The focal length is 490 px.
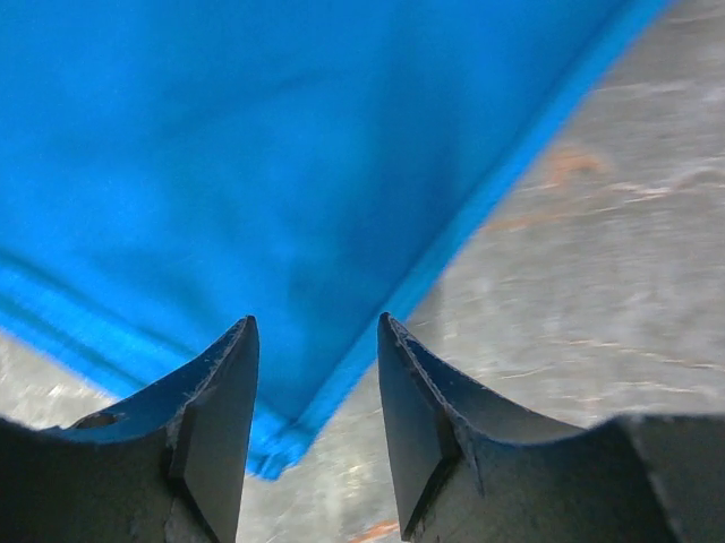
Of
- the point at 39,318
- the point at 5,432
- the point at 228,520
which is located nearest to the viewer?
the point at 5,432

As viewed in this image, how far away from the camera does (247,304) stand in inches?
6.83

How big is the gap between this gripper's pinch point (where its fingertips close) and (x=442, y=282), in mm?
51

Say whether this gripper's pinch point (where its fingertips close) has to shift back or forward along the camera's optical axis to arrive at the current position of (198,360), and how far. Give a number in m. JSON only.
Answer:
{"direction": "back", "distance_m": 0.045}

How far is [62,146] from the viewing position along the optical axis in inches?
6.12

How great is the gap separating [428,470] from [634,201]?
135 millimetres

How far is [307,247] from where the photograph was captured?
16.8 cm

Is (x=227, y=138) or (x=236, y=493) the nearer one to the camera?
(x=236, y=493)

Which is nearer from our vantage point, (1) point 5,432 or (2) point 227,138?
(1) point 5,432

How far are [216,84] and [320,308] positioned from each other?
0.269 ft

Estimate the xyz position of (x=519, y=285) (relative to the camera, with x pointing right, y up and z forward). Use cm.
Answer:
(5.4, -0.5, 17.7)

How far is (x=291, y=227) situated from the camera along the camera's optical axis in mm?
166

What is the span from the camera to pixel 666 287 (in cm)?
17.8

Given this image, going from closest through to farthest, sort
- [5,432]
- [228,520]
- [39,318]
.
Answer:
[5,432], [228,520], [39,318]

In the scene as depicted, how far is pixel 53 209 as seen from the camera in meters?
0.161

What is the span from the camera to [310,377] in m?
0.181

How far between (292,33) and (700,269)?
157 mm

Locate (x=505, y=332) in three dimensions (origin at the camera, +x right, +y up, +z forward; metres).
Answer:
(0.051, -0.022, 0.182)

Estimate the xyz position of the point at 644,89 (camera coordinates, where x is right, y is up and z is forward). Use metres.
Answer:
(0.086, 0.056, 0.157)

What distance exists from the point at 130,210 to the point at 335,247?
72 mm

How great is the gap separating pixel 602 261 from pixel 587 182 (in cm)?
2.9

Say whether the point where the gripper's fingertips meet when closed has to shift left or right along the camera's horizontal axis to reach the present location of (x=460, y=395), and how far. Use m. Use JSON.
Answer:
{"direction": "right", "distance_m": 0.031}

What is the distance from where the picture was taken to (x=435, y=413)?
3.06 inches

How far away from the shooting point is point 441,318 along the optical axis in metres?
0.180

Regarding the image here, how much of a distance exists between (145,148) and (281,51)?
0.055m

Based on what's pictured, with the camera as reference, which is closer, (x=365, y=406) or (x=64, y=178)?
(x=64, y=178)

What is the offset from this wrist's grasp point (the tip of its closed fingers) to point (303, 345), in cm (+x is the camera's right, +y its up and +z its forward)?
(-0.8, -1.0, 2.9)
